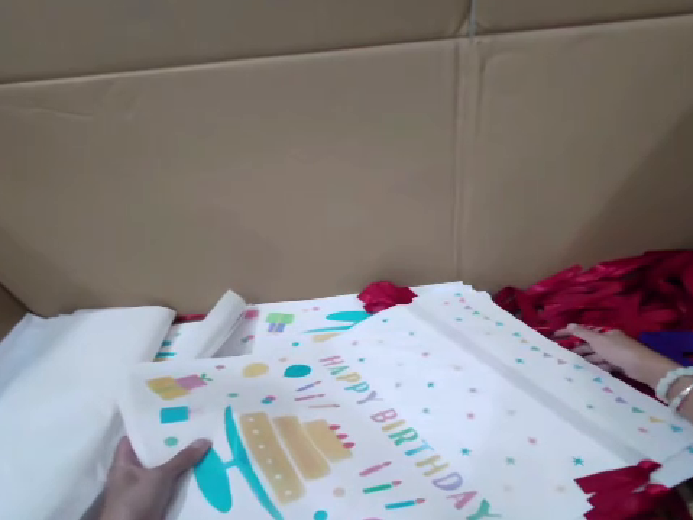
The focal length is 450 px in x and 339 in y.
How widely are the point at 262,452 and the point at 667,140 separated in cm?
63.4

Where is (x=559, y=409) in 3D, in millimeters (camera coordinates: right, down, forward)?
(223, 205, 430)

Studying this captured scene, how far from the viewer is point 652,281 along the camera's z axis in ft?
1.996

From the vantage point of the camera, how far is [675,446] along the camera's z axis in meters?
0.375

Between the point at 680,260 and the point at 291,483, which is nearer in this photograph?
the point at 291,483

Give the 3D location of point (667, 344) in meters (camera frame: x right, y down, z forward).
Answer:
(0.383, 0.131, 0.503)

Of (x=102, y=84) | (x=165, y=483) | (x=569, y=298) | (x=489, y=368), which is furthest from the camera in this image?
(x=569, y=298)

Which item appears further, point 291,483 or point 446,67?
point 446,67

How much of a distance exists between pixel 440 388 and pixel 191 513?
0.295m

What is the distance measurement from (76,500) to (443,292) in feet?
1.782

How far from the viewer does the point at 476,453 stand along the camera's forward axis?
0.400m

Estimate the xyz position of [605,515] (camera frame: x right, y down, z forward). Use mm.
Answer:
(218, 283, 318)

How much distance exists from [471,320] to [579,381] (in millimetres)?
174

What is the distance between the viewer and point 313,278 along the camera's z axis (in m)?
0.728

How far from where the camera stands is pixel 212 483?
363 millimetres

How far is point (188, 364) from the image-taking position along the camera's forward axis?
552 mm

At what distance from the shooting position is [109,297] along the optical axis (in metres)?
0.767

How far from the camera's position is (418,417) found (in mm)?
458

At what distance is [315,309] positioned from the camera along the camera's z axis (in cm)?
73.1

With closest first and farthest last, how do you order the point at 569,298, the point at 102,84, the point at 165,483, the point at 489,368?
1. the point at 165,483
2. the point at 489,368
3. the point at 102,84
4. the point at 569,298

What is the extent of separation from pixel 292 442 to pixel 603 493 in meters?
0.291

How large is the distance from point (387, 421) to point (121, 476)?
26.1 cm
